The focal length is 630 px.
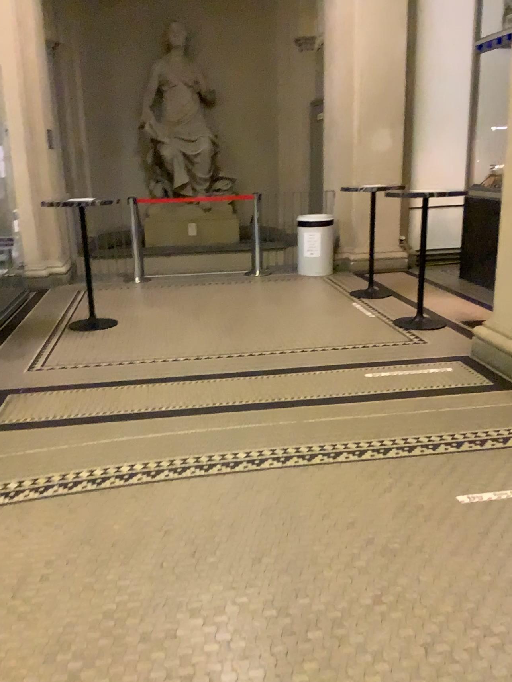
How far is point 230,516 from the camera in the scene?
2564mm

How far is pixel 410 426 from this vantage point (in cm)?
336

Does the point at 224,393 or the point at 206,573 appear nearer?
the point at 206,573

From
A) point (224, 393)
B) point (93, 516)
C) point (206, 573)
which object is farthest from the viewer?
point (224, 393)

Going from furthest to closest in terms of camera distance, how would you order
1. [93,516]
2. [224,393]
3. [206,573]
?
[224,393] → [93,516] → [206,573]

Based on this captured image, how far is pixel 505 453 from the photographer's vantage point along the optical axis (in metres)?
3.04

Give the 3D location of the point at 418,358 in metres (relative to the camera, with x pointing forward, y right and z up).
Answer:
(4.39, 1.13, -0.12)

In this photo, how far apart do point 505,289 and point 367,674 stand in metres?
2.92

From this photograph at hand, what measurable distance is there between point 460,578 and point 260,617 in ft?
2.29

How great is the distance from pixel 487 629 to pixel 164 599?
1.01m

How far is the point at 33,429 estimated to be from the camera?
343 cm

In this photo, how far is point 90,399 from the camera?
3843 mm

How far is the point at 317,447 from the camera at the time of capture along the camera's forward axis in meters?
3.16

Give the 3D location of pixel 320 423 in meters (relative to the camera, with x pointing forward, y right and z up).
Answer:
(3.44, 0.35, -0.45)

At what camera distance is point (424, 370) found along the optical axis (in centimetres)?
418

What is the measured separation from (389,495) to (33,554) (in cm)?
143

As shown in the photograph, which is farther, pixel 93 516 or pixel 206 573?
pixel 93 516

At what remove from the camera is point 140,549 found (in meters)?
2.37

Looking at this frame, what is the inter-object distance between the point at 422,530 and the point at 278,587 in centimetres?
64

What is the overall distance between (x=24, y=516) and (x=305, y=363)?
7.39 feet

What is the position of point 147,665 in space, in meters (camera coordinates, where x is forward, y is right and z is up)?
(1.83, -0.31, -0.92)

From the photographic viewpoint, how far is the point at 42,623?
2.00 metres
